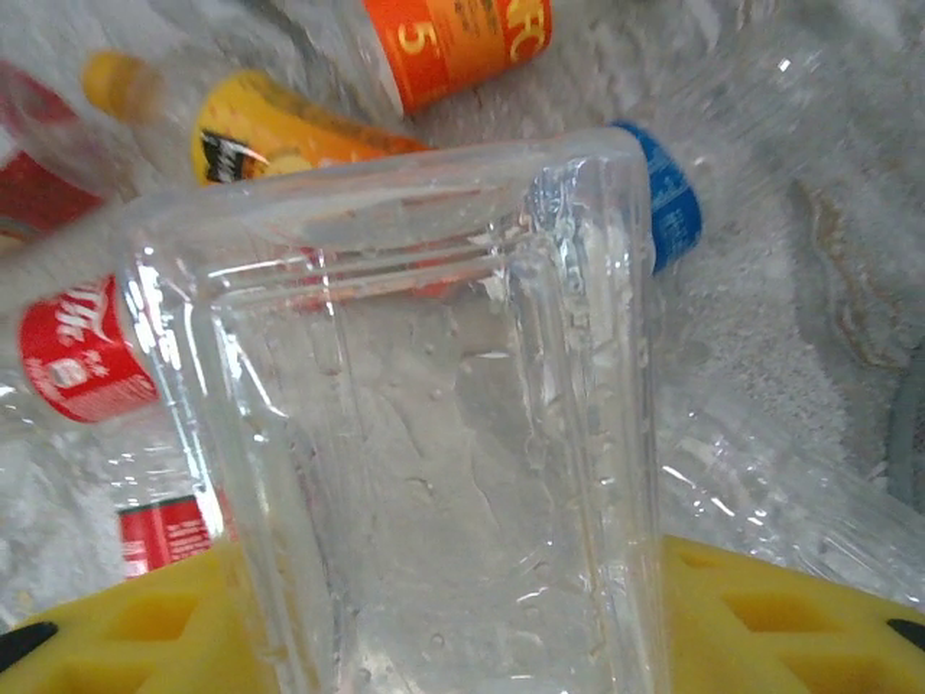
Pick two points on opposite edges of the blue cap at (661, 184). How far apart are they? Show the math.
True size ≈ 5.0 cm
Endpoints: (646, 132), (681, 254)
Apparent size = √((681 - 646)² + (254 - 132)²) = 127 px
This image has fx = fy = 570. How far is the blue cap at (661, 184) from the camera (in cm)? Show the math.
Distance from the camera = focal length · true size / apparent size = 570 · 5.0 / 127 = 22.4 cm
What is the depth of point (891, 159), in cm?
26.3
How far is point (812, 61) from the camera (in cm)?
27.3
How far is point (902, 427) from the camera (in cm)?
24.9
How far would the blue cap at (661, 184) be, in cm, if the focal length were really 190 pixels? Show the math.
Distance from the camera = focal length · true size / apparent size = 190 · 5.0 / 127 = 7.5 cm
